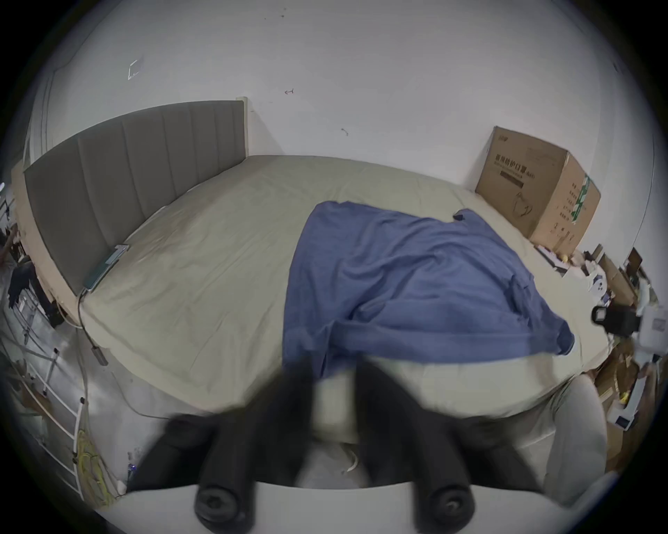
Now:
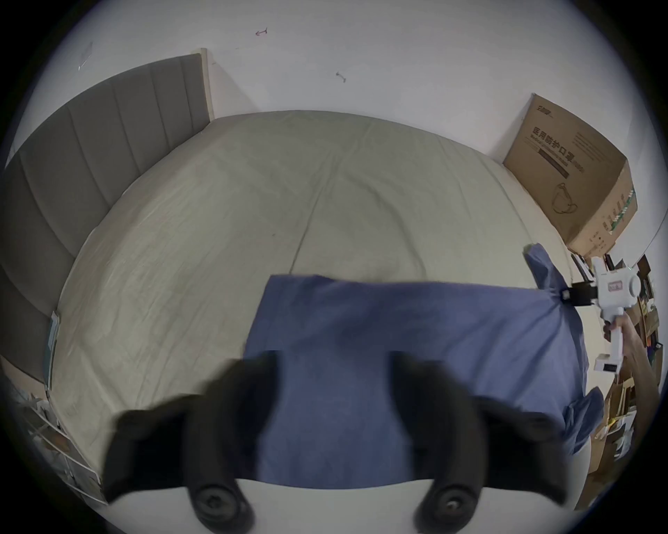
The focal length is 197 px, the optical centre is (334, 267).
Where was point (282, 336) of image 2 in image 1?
[314, 239]
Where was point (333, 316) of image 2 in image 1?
[338, 235]
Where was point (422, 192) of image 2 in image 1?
[391, 201]
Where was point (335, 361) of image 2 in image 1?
[339, 247]
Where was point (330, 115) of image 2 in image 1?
[336, 160]
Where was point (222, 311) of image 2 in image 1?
[284, 232]
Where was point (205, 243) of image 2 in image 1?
[270, 212]
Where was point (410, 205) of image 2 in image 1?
[382, 205]
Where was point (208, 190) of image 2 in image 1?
[265, 192]
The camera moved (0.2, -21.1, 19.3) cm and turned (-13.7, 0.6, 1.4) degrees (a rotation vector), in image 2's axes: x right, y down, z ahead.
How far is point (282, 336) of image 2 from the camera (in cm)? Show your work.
Same point in image 1: (314, 239)
Lens distortion: small
With the camera's turn undone = (314, 239) rotated by (13.7, -0.6, -1.4) degrees = (309, 189)
Parallax in y = 189 - 336 = -147 px
Pixels from centre = 189 - 267 = -78 px
Depth = (focal length * move down - pixels from centre * move ahead) / parallax = (197 * (-21.1) - (-78) * 19.3) / (-147) = (-4156.7 - (-1505.4)) / (-147) = -2651.3 / (-147) = 18.0 cm
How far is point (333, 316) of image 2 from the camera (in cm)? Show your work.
Same point in image 1: (338, 235)
Lens distortion: small
With the camera's turn undone = (338, 235) rotated by (13.7, -0.6, -1.4) degrees = (335, 184)
Parallax in y = 184 - 316 = -132 px
Pixels from centre = 184 - 267 = -83 px
Depth = (focal length * move down - pixels from centre * move ahead) / parallax = (197 * (-21.1) - (-83) * 19.3) / (-132) = (-4156.7 - (-1601.9)) / (-132) = -2554.8 / (-132) = 19.4 cm
